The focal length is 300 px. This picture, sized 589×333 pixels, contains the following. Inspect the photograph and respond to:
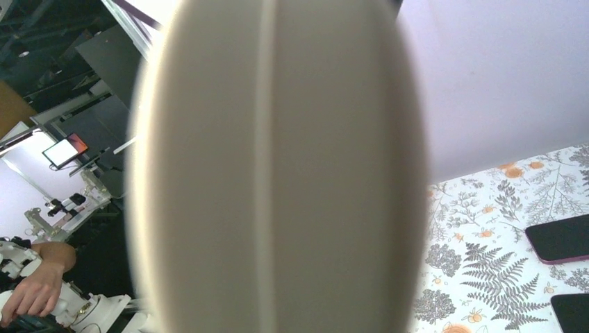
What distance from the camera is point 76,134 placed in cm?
325.7

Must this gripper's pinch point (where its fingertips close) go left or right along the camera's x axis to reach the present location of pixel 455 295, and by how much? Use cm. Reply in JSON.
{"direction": "right", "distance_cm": 24.6}

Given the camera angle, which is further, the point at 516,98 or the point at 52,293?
the point at 52,293

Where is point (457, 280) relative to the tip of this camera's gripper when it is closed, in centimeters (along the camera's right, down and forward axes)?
(25.9, 14.6, 38.2)

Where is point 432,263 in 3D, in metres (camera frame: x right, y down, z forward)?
(0.243, 0.167, 0.527)

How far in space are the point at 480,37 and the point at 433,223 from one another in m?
0.361

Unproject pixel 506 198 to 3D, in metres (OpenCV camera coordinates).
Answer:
(0.392, 0.054, 0.549)

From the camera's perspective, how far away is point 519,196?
537 millimetres

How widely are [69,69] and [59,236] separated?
3.033 meters

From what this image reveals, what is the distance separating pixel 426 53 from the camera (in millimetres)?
584

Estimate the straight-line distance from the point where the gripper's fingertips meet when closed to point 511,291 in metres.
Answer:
0.471

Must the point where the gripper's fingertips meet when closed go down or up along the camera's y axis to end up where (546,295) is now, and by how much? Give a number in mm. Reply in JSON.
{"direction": "down", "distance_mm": 136}

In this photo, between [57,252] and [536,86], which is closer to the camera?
[536,86]

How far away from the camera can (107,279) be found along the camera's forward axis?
1210 millimetres

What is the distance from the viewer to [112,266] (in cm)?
125.4

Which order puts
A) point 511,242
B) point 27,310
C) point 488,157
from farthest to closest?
point 27,310, point 488,157, point 511,242

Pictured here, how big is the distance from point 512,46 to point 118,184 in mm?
3428

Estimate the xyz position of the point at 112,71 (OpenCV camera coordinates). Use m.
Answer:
(-0.508, -0.269, 0.818)

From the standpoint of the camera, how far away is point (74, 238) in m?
2.678

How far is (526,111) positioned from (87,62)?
1.064m

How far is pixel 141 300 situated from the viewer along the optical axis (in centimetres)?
96.8

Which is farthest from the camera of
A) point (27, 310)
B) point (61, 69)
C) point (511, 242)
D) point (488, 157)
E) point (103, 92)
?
point (61, 69)

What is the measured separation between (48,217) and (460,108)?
3956mm

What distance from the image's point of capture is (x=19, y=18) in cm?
353.9

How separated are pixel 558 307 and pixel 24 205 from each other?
427.3cm

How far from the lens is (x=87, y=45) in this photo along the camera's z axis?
79.1 centimetres

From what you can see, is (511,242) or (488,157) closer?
(511,242)
